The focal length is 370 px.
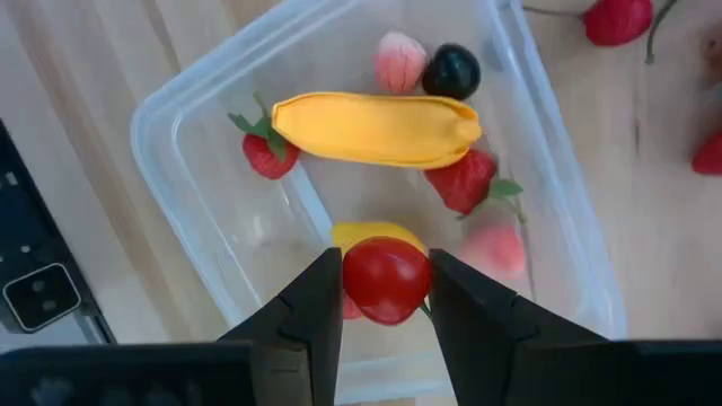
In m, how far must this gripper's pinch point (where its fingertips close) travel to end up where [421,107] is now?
0.079

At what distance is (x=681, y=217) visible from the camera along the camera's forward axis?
17.5 centimetres

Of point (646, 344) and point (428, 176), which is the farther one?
point (428, 176)

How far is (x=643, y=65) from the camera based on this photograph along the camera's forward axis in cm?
16.0

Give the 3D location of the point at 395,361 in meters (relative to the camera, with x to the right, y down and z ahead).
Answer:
(0.025, 0.110, 0.255)

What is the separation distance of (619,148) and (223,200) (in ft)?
0.767

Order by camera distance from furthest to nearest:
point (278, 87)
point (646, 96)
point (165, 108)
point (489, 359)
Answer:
point (165, 108), point (278, 87), point (646, 96), point (489, 359)

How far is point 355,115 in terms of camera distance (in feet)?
0.565

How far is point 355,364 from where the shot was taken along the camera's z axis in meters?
0.266

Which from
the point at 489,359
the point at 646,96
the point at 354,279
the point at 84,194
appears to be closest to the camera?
the point at 489,359

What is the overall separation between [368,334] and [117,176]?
0.730 feet

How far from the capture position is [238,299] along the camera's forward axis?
0.925 ft

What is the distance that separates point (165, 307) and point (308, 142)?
0.741 ft

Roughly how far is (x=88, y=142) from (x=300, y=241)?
0.185m

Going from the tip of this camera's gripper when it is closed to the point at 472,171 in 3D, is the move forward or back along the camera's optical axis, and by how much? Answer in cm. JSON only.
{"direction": "forward", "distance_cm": 5.5}

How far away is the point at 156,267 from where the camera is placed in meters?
0.299

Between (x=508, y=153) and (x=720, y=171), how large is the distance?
84 mm

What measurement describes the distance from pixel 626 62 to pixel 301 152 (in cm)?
16.9

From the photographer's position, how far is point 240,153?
0.238m

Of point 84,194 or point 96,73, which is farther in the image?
point 84,194

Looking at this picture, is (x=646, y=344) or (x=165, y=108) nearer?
(x=646, y=344)

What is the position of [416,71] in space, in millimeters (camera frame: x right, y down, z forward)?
(26, -60, 168)

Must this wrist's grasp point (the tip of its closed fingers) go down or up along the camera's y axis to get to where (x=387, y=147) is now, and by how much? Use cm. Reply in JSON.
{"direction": "up", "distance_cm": 4.5}

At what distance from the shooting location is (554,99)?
175 mm

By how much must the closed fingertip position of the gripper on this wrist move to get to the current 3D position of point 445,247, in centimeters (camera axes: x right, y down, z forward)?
(4.0, 0.7, 10.7)

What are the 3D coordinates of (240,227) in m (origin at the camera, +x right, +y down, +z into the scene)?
(-0.083, 0.017, 0.258)

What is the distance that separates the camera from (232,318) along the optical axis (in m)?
0.291
